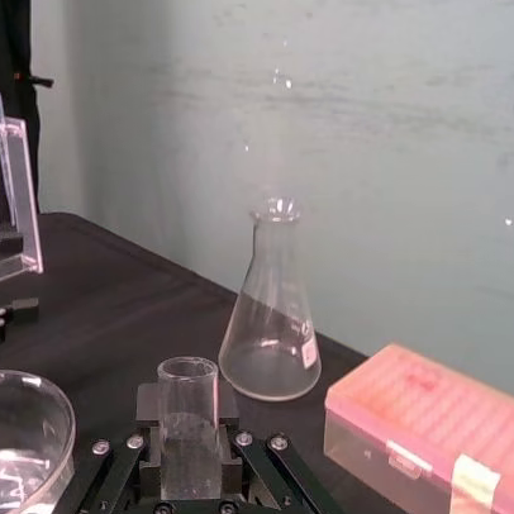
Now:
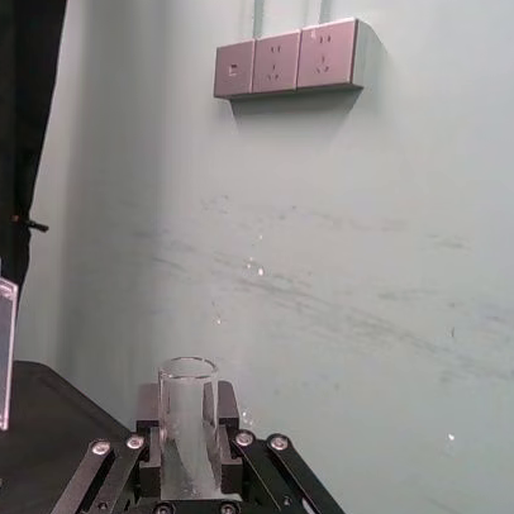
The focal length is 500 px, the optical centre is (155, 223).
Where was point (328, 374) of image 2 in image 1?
[369, 180]
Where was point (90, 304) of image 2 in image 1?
[110, 156]
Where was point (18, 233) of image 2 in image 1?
[22, 91]
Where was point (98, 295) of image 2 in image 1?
[116, 145]
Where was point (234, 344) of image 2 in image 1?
[266, 168]
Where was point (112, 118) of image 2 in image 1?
out of view
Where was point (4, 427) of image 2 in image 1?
[39, 270]
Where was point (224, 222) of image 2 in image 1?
[243, 35]
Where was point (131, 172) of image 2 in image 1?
[131, 1]
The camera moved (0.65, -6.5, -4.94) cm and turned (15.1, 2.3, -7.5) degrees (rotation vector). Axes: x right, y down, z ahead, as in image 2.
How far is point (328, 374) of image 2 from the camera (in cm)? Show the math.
Same point in image 1: (369, 180)
Lens distortion: small
Corrected for the turn = (369, 180) rotated by (-15.1, -2.3, 7.5) degrees = (345, 339)
Disparity in y = 339 - 374 = -35 px
Pixels from centre = 339 - 223 = 116 px
Depth = (focal length * move down - pixels from centre * move ahead) / disparity = (500 * (-6.5) - 116 * (-4.94)) / (-35) = (-3250 - (-573.04)) / (-35) = -2676.96 / (-35) = 76.5 cm
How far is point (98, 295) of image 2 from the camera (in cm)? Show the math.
Same point in image 1: (116, 145)
Lens distortion: small
Corrected for the turn = (116, 145) rotated by (-15.1, -2.3, 7.5) degrees = (98, 271)
Disparity in y = 271 - 295 = -24 px
Pixels from centre = 271 - 223 = 48 px
Depth = (focal length * move down - pixels from centre * move ahead) / disparity = (500 * (-6.5) - 48 * (-4.94)) / (-24) = (-3250 - (-237.12)) / (-24) = -3012.88 / (-24) = 125.5 cm
